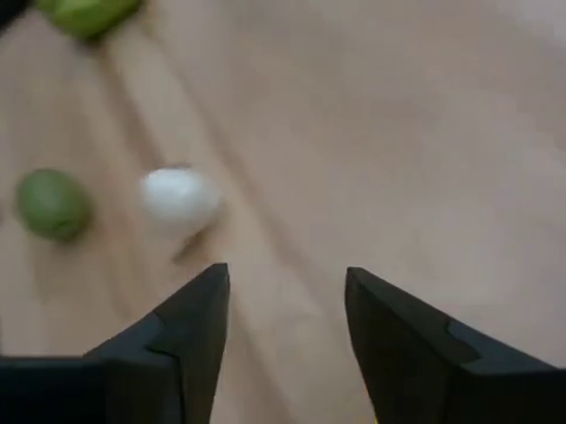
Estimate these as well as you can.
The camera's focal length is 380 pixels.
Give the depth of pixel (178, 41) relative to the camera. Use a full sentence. The distance between the lens and pixel (178, 41) is 329mm.
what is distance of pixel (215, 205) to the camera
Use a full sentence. Along the camera's viewing axis, pixel (215, 205) is 239mm out.
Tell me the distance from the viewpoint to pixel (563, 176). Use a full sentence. The camera is separated from pixel (563, 176) by 198mm.
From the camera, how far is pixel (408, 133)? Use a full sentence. Along the camera's viewing axis, pixel (408, 133) is 231mm out.
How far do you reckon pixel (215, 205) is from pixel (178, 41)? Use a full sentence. Between pixel (215, 205) and pixel (178, 41), the distance is 178mm.
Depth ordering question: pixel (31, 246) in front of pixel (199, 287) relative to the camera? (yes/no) No.
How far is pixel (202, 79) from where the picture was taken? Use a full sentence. Pixel (202, 79) has a depth from the camera of 302mm.
